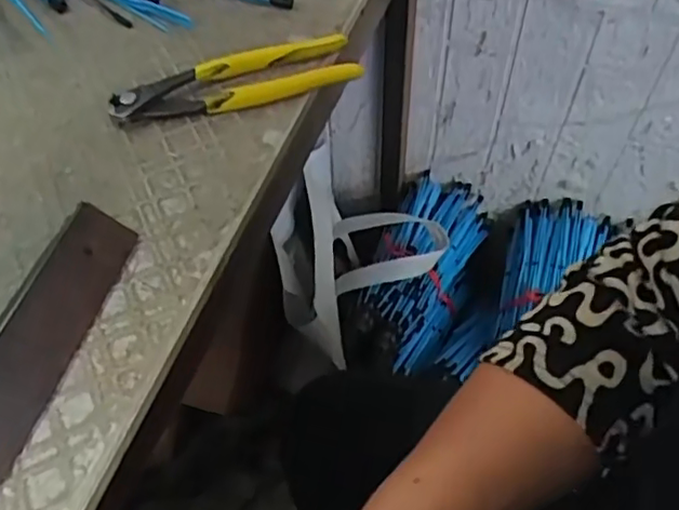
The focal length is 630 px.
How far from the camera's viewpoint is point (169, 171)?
1.265 feet

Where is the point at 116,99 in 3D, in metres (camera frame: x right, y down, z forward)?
(-0.144, -0.100, 0.407)

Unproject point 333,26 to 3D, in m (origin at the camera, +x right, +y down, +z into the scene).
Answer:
(-0.004, -0.168, 0.463)

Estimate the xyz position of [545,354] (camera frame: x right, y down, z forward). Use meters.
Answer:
(0.098, 0.047, 0.299)

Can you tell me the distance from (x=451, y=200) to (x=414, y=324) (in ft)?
0.769

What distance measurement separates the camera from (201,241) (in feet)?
1.155

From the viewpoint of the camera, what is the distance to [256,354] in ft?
2.768

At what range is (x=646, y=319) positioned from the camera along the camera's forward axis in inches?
11.54

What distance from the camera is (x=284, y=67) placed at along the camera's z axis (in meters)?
0.441

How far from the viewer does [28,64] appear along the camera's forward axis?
45.9 centimetres

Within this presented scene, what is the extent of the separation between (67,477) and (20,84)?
295 millimetres

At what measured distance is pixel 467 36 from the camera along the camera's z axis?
73.3 centimetres

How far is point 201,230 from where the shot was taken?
14.00 inches

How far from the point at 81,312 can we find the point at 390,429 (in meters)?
0.377

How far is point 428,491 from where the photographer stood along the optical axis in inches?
10.94

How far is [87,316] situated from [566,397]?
23.7 cm

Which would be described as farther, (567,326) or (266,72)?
(266,72)

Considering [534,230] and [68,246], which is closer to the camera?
[68,246]

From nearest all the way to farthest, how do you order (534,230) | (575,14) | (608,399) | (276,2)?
1. (608,399)
2. (276,2)
3. (575,14)
4. (534,230)

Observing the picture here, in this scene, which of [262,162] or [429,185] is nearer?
[262,162]

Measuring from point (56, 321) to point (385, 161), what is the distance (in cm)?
68.0

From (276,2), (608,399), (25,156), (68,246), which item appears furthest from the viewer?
(276,2)

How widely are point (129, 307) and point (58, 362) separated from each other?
0.043 meters
